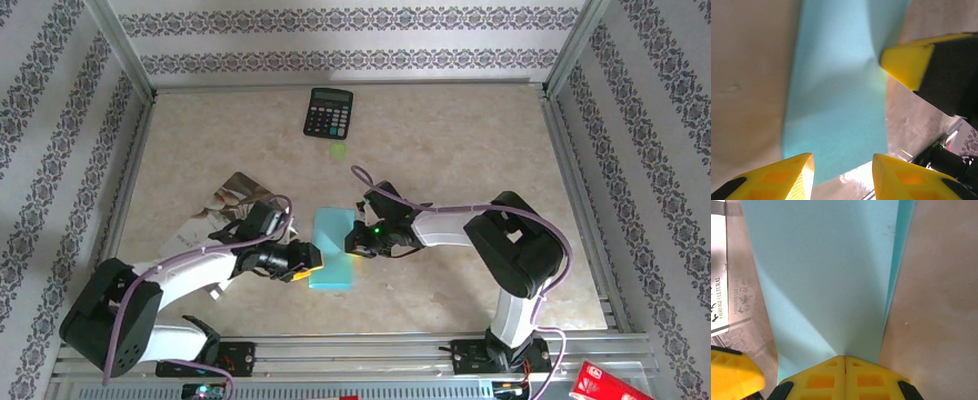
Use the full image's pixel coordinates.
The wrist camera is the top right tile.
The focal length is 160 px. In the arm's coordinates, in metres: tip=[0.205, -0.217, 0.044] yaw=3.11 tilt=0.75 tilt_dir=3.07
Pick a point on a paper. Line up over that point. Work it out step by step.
Paper: at (836, 104)
Where the gripper would land: (809, 133)
Error right in the picture ≈ 0.025 m
Error up in the picture ≈ 0.015 m
Picture right, in the arm's axes = (cos(yaw), sin(yaw)) = (cos(3.11), sin(3.11)) = (-1.000, 0.032)
Picture up, in the arm's axes = (-sin(yaw), cos(yaw)) = (-0.032, -1.000)
Move = error right * picture right + error up * picture up = 0.025 * (-1.000, 0.032) + 0.015 * (-0.032, -1.000) = (-0.025, -0.014) m
Goal = tip + move = (0.205, -0.217) + (-0.025, -0.014) = (0.180, -0.231) m
Length of the move = sqrt((-0.025)^2 + (-0.014)^2) = 0.029 m
Lined up already (within 0.02 m)? 0.029 >= 0.02, so no
